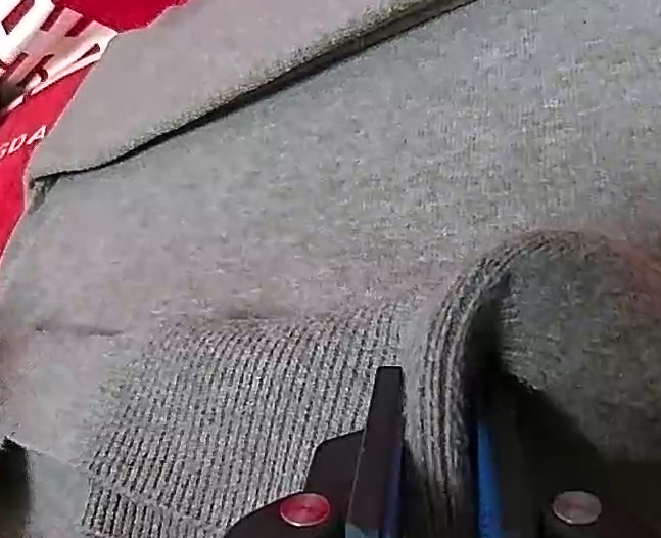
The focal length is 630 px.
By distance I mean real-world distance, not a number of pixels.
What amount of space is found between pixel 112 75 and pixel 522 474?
0.38m

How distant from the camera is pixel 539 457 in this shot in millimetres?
92

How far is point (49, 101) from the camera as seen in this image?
655 mm

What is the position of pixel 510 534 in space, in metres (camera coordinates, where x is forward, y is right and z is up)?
(0.076, 0.023, -0.036)

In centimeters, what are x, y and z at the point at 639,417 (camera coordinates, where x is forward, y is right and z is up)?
(10.3, 5.6, -2.8)

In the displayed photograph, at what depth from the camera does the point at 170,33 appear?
1.204ft

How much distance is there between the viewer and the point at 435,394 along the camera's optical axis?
0.339ft

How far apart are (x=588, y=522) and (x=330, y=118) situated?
0.577ft

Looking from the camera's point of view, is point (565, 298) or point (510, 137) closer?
point (565, 298)

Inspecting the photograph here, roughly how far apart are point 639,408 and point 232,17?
0.922 ft

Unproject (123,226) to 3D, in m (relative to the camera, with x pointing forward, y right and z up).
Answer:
(0.280, -0.097, 0.018)

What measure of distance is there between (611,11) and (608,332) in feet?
0.37

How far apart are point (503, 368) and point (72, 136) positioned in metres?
0.33

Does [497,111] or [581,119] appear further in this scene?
[497,111]

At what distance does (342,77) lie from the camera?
9.12 inches

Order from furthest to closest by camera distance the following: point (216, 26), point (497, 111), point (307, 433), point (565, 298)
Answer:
point (216, 26) → point (497, 111) → point (307, 433) → point (565, 298)

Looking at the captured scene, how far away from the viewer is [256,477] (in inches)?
5.09

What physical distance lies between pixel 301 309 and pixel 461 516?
0.322 feet

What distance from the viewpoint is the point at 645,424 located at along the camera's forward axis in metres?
0.10

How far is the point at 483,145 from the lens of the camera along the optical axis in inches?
6.72

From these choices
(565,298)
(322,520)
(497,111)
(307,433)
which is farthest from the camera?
(497,111)

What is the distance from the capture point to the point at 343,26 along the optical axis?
0.22 metres

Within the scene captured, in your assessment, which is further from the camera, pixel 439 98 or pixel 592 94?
pixel 439 98
